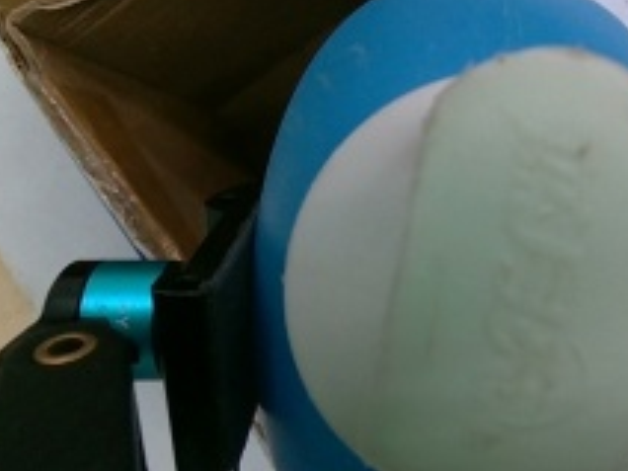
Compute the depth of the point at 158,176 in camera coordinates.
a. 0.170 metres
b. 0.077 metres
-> a
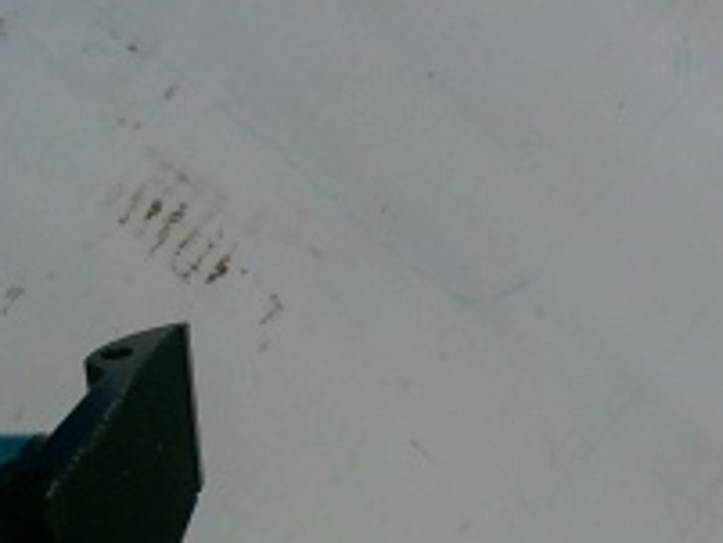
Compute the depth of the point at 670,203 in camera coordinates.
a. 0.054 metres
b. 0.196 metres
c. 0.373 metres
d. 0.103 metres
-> c
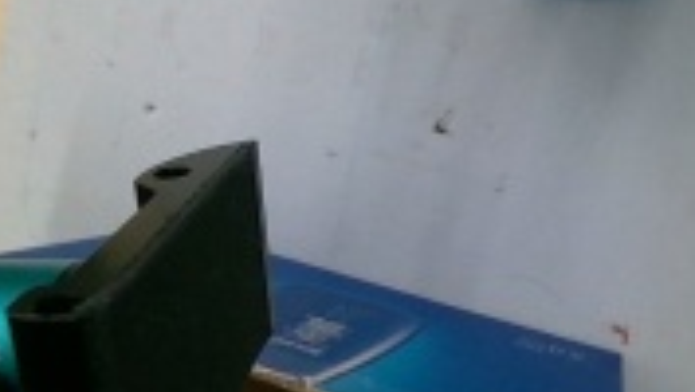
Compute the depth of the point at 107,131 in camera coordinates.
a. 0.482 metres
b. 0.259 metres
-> a
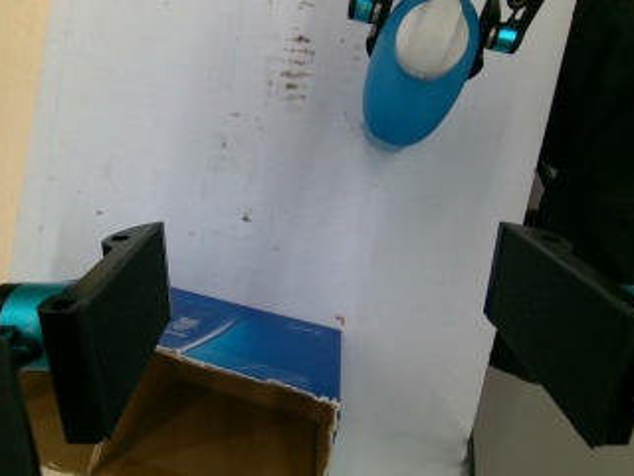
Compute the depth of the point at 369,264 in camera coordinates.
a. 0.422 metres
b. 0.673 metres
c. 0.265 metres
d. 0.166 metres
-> a
